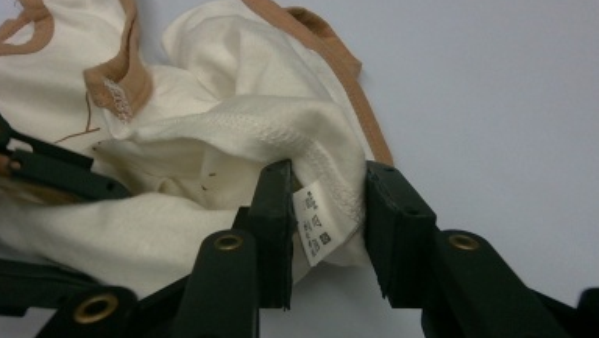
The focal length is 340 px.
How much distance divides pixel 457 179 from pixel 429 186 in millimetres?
15

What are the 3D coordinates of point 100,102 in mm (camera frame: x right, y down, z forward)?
(-95, -32, 162)

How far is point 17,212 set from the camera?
0.124 meters

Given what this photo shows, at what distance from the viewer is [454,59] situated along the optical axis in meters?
0.198

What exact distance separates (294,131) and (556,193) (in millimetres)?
137

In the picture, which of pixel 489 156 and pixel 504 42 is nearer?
pixel 489 156

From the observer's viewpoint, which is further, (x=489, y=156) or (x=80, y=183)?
(x=489, y=156)

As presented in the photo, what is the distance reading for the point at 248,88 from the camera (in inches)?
5.47

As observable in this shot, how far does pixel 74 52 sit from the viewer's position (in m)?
0.183

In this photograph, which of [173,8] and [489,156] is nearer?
[489,156]

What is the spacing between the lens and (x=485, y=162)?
166mm

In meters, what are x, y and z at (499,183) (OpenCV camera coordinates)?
(0.096, 0.007, 0.161)

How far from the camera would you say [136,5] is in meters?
0.217

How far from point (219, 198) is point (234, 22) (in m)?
0.088

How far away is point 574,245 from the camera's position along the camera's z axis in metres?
0.147

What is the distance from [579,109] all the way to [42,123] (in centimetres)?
27.9

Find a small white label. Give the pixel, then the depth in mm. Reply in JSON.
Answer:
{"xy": [315, 225], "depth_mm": 94}

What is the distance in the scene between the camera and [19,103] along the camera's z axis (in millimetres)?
170
